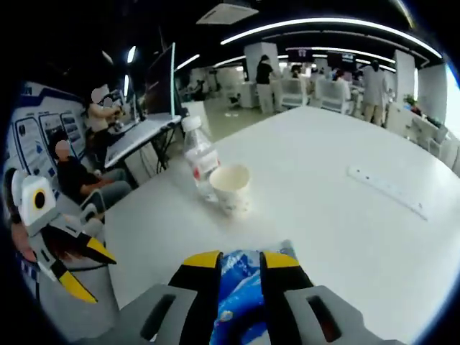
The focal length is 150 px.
What is the Euclidean distance between the paper cup at pixel (228,181) and the bottle at pixel (200,152)? Reply in plain English.
=> Estimated: 0.07 metres.
Tell me the width of the paper cup in the real world. Reply in plain English.
=> Just about 0.05 metres.
Please tell me how long the paper cup is. Reply in plain English.
=> Around 0.09 metres, longest side.
